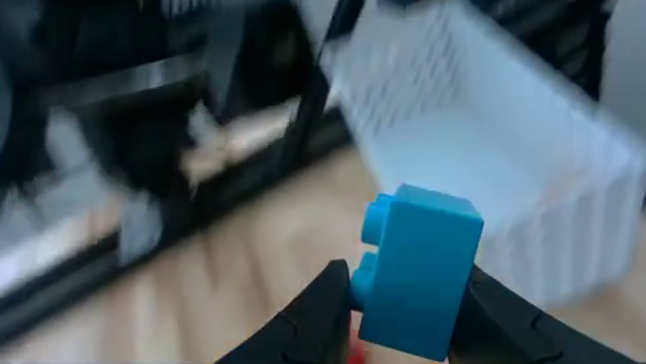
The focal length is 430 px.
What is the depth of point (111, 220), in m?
0.556
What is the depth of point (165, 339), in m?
0.416
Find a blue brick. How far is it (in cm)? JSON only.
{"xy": [418, 270], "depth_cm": 8.7}
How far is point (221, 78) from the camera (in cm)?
18.8
